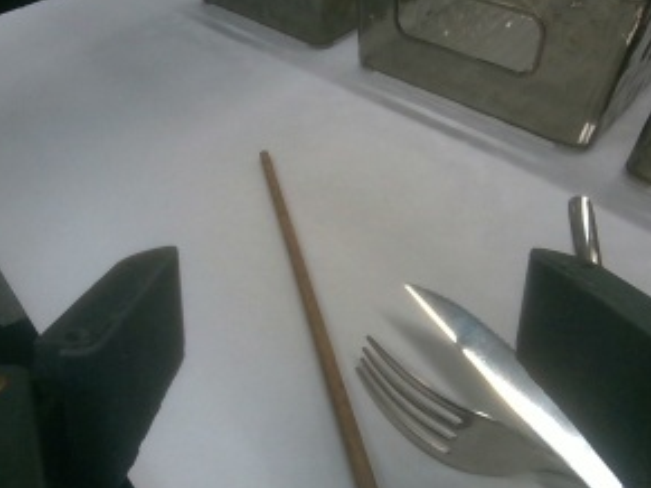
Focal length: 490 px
dist the silver table knife @ (504, 395) to the silver metal fork @ (419, 404):
0.028 meters
estimated depth of the spot at (482, 424):
0.166 meters
the silver table knife @ (504, 395) depth (from camera):
0.166 meters
the spot at (553, 207)–the spot at (482, 424) distance:
0.112 meters
d(the spot at (585, 486), the spot at (61, 260)):
0.229 meters
the silver metal fork @ (419, 404) distance to camera:
0.172 meters
camera depth of the spot at (553, 207):
0.227 meters
